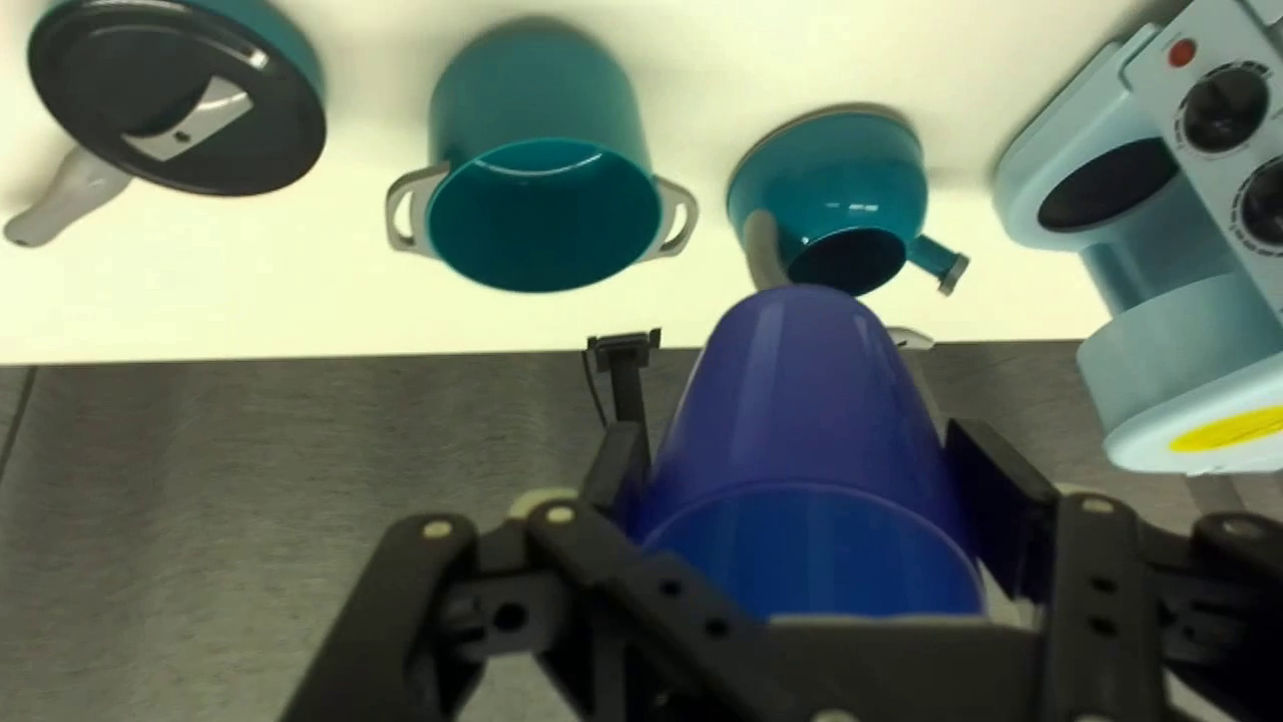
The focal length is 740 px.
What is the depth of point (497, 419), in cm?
86.0
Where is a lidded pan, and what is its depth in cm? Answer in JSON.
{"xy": [179, 96], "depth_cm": 32.3}
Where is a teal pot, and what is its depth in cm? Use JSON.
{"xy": [547, 215], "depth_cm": 42.1}
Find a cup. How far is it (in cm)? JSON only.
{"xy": [803, 402], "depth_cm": 14.7}
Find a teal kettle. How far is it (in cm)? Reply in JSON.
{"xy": [836, 186], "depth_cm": 41.9}
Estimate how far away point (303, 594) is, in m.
0.768
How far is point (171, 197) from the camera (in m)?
0.420
